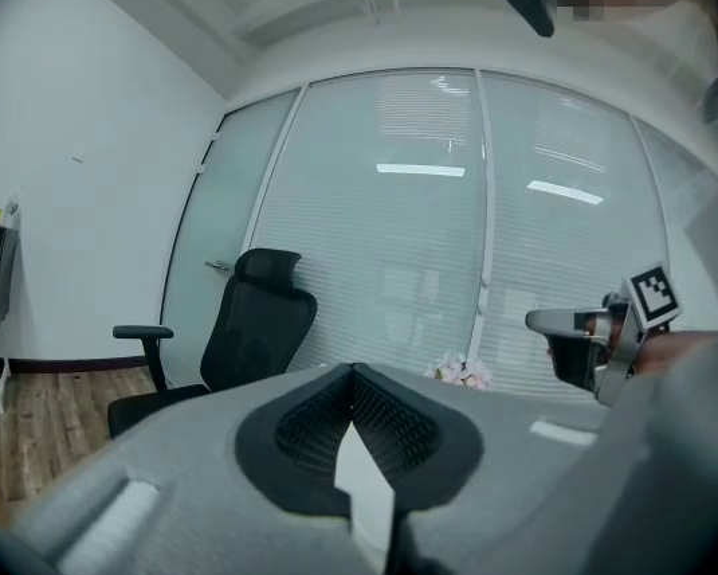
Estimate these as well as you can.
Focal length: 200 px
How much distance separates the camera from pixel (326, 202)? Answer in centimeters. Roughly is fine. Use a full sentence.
From where the picture was taken, pixel (326, 202) is about 88 cm away.
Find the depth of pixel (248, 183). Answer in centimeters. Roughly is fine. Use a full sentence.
The estimated depth of pixel (248, 183) from the camera is 103 cm.
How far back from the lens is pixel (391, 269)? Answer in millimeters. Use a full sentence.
From the viewpoint of this photo, pixel (391, 269) is 782 mm away.
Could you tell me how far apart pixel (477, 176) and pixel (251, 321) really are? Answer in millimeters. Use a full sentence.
Going straight from pixel (477, 176) to pixel (251, 321) covers 1097 mm.
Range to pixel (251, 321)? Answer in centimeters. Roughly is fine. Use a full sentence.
The camera is separated from pixel (251, 321) by 76 cm.
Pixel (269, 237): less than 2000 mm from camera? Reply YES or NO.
YES
